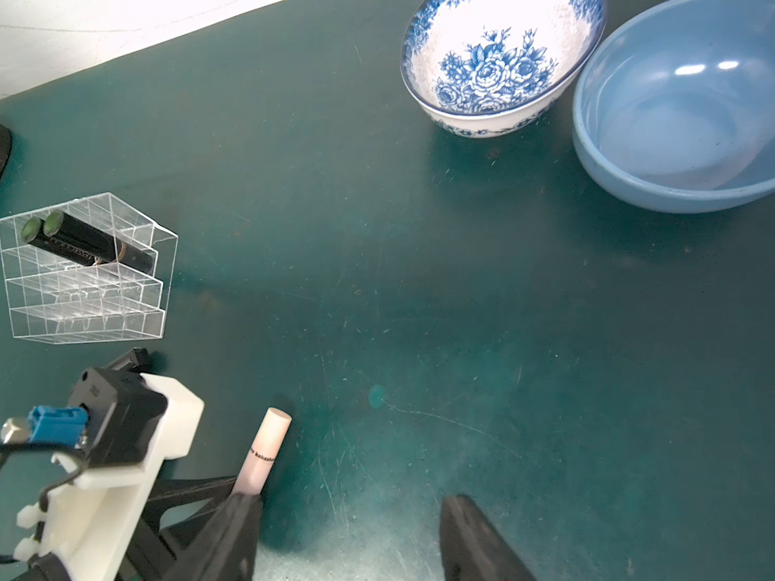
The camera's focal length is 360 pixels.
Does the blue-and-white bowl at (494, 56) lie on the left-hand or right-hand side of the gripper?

That's right.

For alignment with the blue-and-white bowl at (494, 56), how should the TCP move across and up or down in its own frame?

It's 11.0 centimeters right and 12.6 centimeters up in the gripper's frame.

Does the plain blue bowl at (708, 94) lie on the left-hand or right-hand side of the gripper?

That's right.

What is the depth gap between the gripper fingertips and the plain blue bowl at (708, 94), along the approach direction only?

About 19.1 centimeters, forward only.

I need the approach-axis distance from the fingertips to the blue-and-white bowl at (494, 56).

25.1 centimeters along the approach axis.

